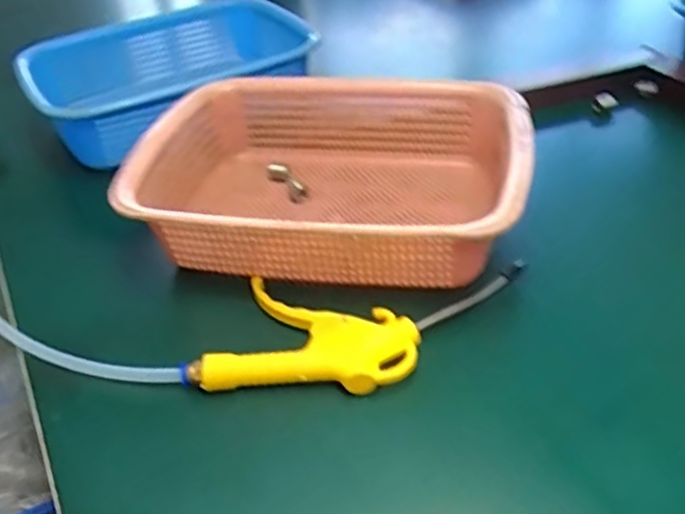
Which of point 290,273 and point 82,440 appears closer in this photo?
point 82,440

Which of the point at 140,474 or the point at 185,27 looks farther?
the point at 185,27

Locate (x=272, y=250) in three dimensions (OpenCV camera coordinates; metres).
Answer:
(-0.049, -0.004, 0.469)

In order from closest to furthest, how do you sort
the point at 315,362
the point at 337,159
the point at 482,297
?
1. the point at 315,362
2. the point at 482,297
3. the point at 337,159

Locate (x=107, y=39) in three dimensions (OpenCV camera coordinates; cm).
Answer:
(-27.2, -25.2, 78.1)

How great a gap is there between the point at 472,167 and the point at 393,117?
0.277 feet

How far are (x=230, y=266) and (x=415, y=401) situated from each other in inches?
6.71

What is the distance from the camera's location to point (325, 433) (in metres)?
0.419

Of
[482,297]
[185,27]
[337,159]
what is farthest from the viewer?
[185,27]

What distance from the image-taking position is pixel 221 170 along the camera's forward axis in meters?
0.609

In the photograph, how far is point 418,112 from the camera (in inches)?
23.55

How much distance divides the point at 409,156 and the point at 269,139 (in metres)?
0.134

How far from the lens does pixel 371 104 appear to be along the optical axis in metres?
0.611

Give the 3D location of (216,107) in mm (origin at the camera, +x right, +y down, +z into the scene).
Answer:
(-113, -134, 604)

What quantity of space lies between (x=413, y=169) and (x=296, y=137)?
0.116m

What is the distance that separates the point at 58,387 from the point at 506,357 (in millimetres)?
298

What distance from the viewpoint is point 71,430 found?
44.0cm

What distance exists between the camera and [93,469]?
433 mm

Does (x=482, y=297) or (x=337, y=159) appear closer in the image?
(x=482, y=297)

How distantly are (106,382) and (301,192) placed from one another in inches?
9.04

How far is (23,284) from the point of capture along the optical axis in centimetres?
74.7

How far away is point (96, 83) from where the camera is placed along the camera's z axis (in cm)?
83.0

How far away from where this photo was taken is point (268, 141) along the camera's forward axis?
63.8 cm
